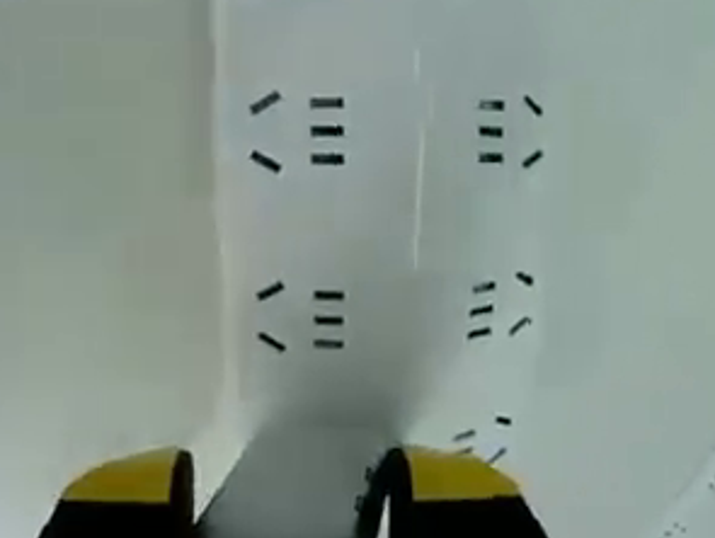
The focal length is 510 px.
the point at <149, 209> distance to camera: 14.2 cm.
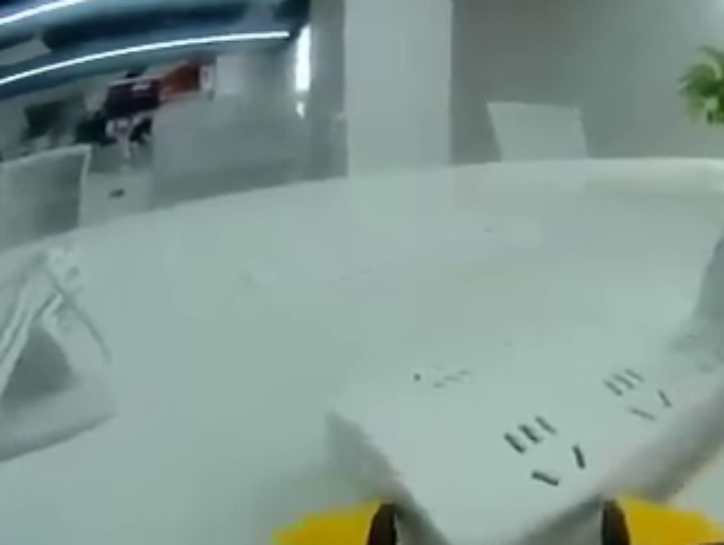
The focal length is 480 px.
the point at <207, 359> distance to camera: 26.3 cm.
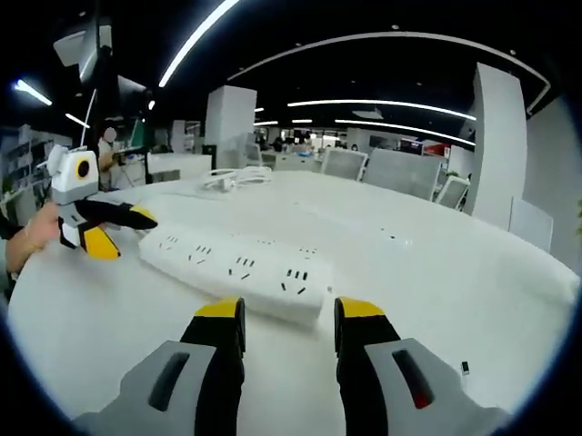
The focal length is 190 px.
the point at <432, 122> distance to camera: 310.4 cm.
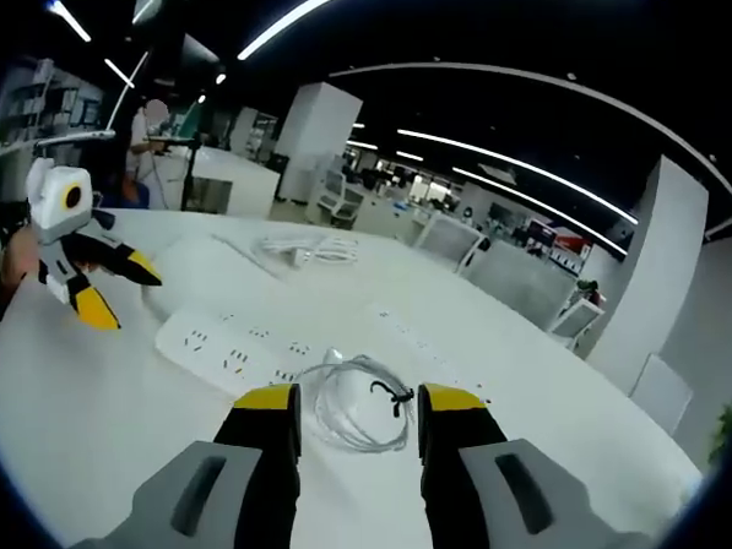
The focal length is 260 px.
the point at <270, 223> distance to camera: 69.5 cm.
